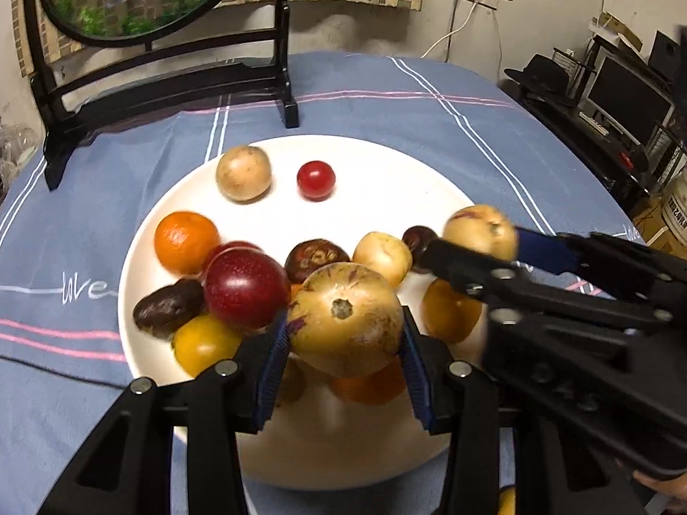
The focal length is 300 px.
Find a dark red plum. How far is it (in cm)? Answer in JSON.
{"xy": [246, 288], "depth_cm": 11.7}
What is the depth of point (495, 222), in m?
0.126
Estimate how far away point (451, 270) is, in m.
0.110
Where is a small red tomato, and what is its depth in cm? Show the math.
Location: (316, 180)
Edges: (316, 160), (316, 201)
Span in the image = 201 - 160 = 41 px
Actual span ≈ 3.2 cm
Depth = focal length × actual span / span in the image = 300 × 3.2 / 41 = 23.4 cm
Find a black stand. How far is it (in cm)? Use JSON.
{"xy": [289, 110], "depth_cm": 32.2}
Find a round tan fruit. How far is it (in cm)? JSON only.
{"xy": [345, 312], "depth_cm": 9.9}
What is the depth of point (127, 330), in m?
0.127
